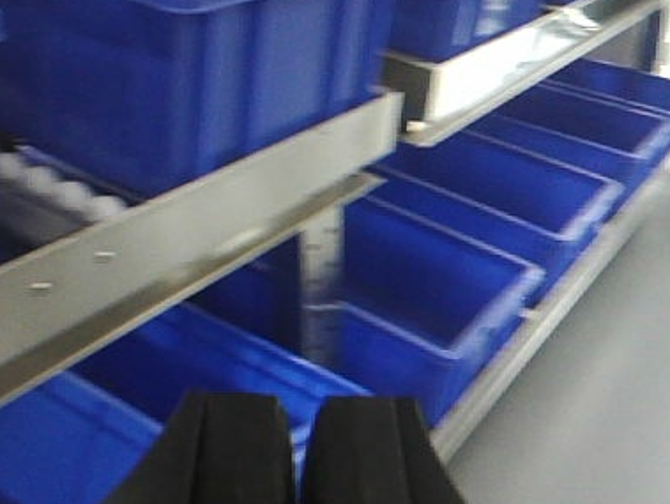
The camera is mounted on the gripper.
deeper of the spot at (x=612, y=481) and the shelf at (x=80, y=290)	The spot at (x=612, y=481).
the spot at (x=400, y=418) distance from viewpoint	11.4 centimeters.
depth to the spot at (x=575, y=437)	173.2 centimeters.
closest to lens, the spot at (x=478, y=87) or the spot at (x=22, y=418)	The spot at (x=22, y=418).
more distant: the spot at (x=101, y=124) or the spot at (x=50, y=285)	The spot at (x=101, y=124).
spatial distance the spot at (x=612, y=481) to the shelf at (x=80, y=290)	132.0 centimeters.
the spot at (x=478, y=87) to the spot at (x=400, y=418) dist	101.9 centimeters.
